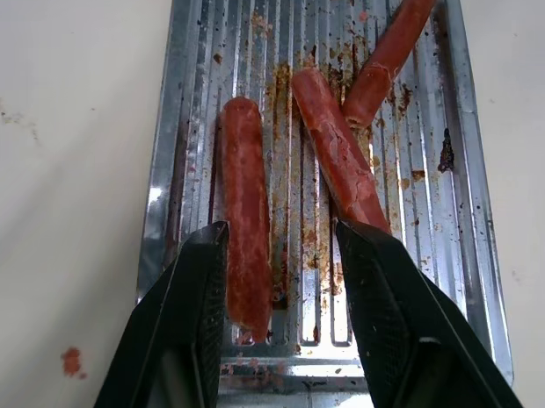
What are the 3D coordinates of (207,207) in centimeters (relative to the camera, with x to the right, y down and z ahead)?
(-2.5, 0.1, 13.6)

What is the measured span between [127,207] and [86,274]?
29mm

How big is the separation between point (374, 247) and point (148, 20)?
14.9 cm

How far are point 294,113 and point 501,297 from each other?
4.53 inches

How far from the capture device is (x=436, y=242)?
148mm

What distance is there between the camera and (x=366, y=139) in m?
0.155

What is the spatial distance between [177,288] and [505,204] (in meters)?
0.164

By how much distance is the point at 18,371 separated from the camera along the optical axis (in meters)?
0.119

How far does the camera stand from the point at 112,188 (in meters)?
0.138

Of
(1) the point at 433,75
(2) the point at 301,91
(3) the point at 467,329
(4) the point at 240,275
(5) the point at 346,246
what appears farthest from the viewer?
(1) the point at 433,75

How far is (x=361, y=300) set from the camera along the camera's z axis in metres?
0.079

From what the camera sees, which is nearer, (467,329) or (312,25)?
(467,329)

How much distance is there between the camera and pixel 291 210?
14.3 centimetres

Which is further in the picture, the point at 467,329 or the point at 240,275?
the point at 240,275

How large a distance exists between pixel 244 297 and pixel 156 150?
0.213ft

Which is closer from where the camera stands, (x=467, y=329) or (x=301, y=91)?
(x=467, y=329)

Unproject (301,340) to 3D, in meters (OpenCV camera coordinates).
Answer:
(0.011, 0.051, 0.130)

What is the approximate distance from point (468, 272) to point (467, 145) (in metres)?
0.058

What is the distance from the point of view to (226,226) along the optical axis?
0.104 m

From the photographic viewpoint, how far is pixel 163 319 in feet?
0.199

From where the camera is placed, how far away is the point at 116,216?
0.445 feet

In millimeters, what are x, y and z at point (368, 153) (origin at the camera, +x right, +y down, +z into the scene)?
(42, -22, 154)

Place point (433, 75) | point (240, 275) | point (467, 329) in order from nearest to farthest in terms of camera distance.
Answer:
1. point (467, 329)
2. point (240, 275)
3. point (433, 75)
